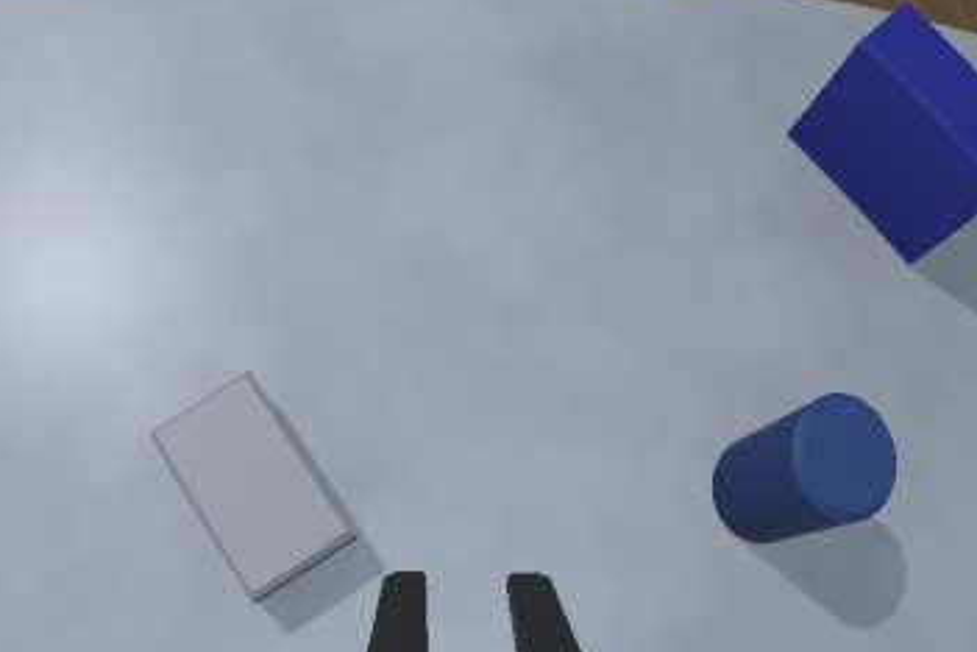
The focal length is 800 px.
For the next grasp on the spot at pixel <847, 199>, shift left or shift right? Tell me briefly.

Pretty sure it's right.

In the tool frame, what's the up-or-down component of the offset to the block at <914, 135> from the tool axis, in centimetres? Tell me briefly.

Looks like 6.2 centimeters up.

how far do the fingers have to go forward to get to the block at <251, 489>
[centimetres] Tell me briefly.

3.4 centimeters.

